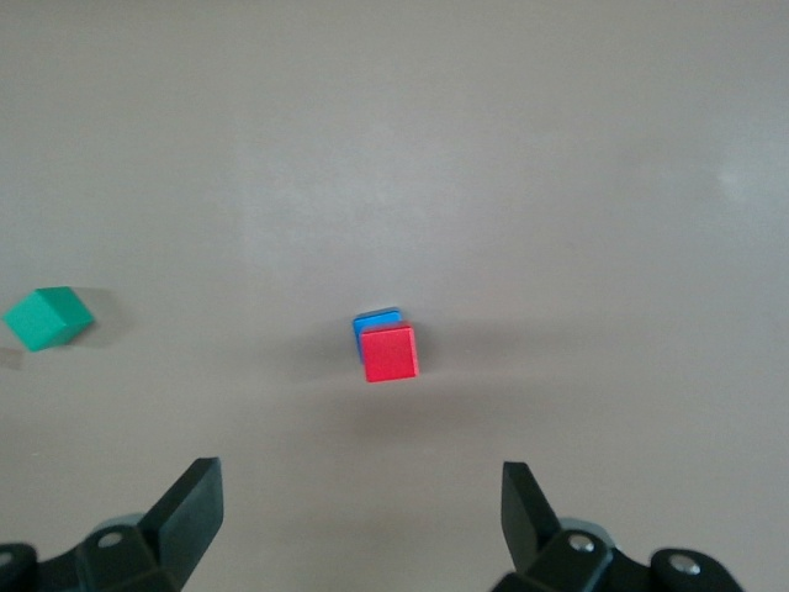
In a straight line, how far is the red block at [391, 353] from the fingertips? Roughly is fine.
It measures 28 cm.
